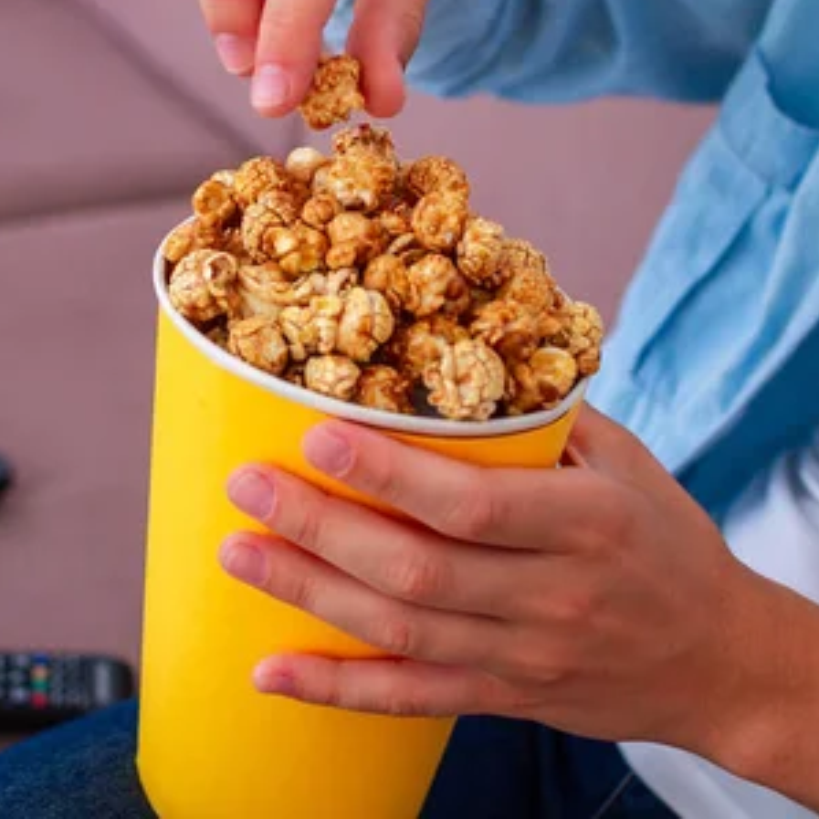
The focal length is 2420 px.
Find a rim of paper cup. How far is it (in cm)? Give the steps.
Position in the image: (341, 404)
Edge pixels: (160, 305), (554, 420)
Size in pixels = sqrt((554 - 160)^2 + (420 - 305)^2) = 410 px
True size ≈ 10.8 cm
Distance from the camera = focal length * true size / size in pixels = 2420 * 10.8 / 410 = 63.7 cm
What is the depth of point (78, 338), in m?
1.16
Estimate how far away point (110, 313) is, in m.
1.19
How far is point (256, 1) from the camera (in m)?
0.71
